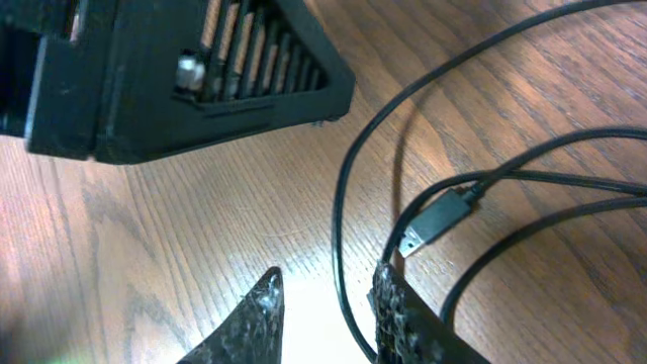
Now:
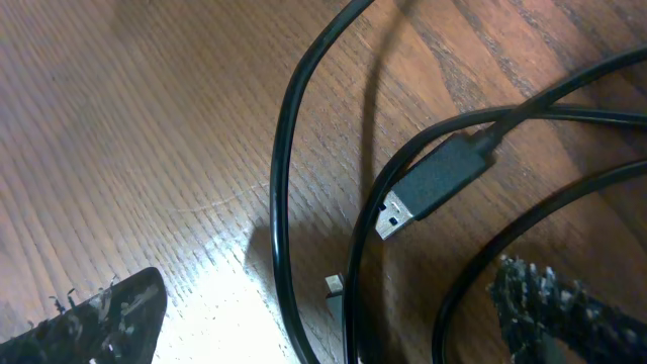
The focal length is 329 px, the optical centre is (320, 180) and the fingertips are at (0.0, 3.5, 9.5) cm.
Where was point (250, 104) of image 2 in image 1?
[318, 166]
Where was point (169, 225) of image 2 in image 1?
[262, 245]
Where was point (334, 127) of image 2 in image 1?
[373, 183]
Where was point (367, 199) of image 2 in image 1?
[394, 229]
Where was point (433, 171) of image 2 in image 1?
[435, 212]
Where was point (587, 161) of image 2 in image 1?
[543, 207]
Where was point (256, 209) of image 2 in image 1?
[321, 236]
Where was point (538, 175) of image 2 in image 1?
[510, 216]
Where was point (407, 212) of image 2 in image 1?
[420, 239]
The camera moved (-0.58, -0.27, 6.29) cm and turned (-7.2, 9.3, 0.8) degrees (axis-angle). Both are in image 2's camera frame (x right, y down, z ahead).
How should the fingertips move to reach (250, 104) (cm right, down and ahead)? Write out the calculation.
In image 1: (318, 166)
Lens distortion: small
Without the rotation = (318, 166) rotated by (7.2, -9.3, -0.8) degrees = (263, 124)
Disparity in y = 124 - 104 = 20 px
Pixels from centre = 124 - 180 = -56 px
Depth = (focal length × move down - pixels from centre × move ahead) / disparity = (329 × (-0.27) - (-56) × 6.29) / 20 = (-88.83 - (-352.24)) / 20 = 263.41 / 20 = 13.2 cm
Right of the camera = (x - centre x) × depth / focal length = (250 - 320) × 13.2 / 329 = -2.8 cm
Down from the camera = (y - centre y) × depth / focal length = (104 - 180) × 13.2 / 329 = -3.0 cm
Offset = (right, down, depth) - fingertips = (-2.8, -3.0, 13.2) - (0.0, 3.5, 9.5) = (-2.8, -6.5, 3.7) cm
Would the fingertips close on that exact spot? no
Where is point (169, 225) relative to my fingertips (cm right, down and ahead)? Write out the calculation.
In image 1: (262, 245)
Lens distortion: small
Without the rotation = (262, 245) rotated by (7.2, -9.3, -0.8) degrees = (207, 206)
Disparity in x = 207 - 169 = 38 px
Pixels from centre = 207 - 320 = -113 px
Depth = (focal length × move right - pixels from centre × move ahead) / disparity = (329 × (-0.58) - (-113) × 6.29) / 38 = (-190.82 - (-710.77)) / 38 = 519.95 / 38 = 13.7 cm
Right of the camera = (x - centre x) × depth / focal length = (169 - 320) × 13.7 / 329 = -6.3 cm
Down from the camera = (y - centre y) × depth / focal length = (225 - 180) × 13.7 / 329 = 1.9 cm
Offset = (right, down, depth) - fingertips = (-6.3, 1.9, 13.7) - (0.0, 3.5, 9.5) = (-6.3, -1.6, 4.2) cm
Would the fingertips close on that exact spot? no
